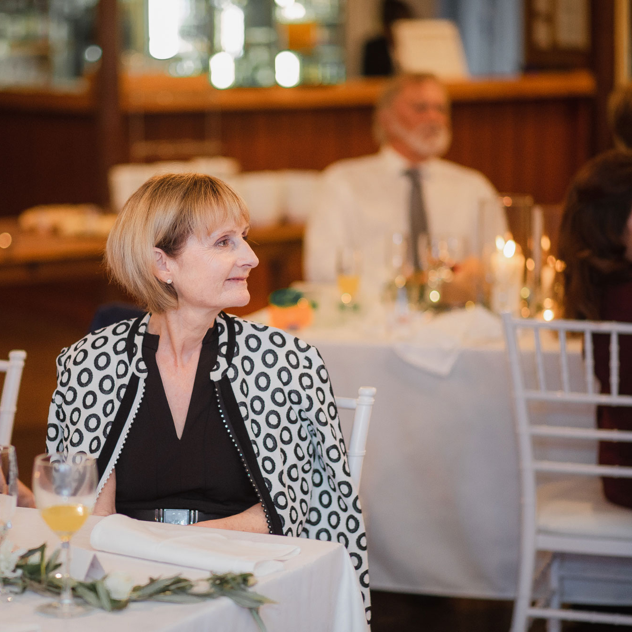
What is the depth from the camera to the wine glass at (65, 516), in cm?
334.9
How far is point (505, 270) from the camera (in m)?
5.210
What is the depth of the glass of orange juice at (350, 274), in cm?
530.7
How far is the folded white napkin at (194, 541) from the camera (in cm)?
351.2
